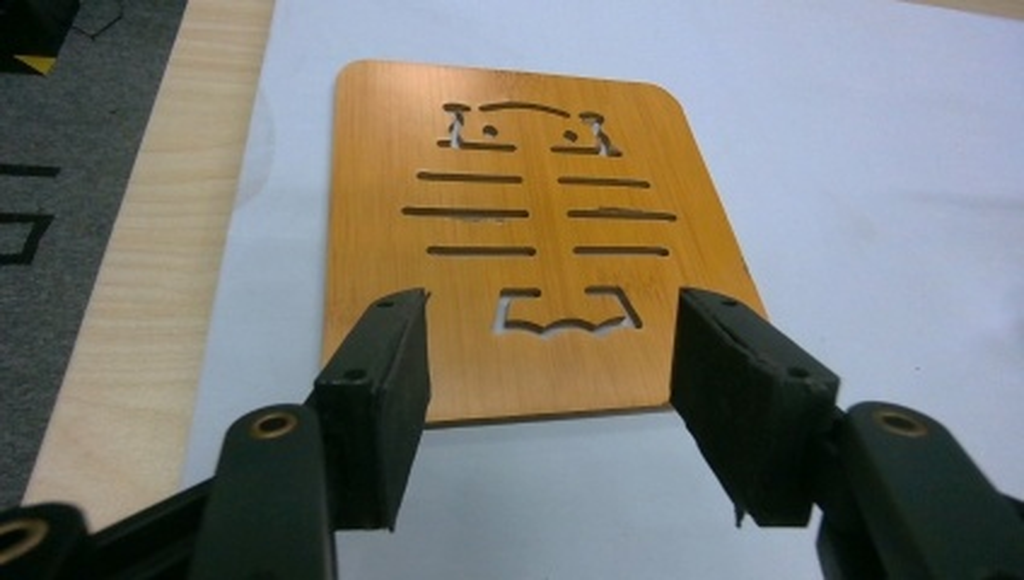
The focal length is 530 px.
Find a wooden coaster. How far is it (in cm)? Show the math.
Position in the image: (525, 199)
Endpoints: (328, 237), (743, 259)
Apparent span = sqrt((743 - 328)^2 + (259 - 237)^2) = 416 px
Real span ≈ 14.0 cm
Distance from the camera = focal length * real span / apparent span = 530 * 14.0 / 416 = 17.8 cm
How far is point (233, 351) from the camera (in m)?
0.138
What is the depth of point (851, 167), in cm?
23.2
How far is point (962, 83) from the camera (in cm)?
29.5
